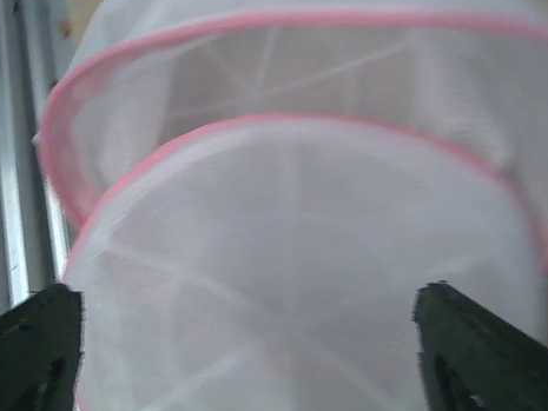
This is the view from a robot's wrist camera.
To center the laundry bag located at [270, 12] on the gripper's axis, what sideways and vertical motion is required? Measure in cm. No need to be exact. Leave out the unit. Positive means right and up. [1, 5]
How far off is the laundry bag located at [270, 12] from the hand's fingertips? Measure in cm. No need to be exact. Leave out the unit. 7
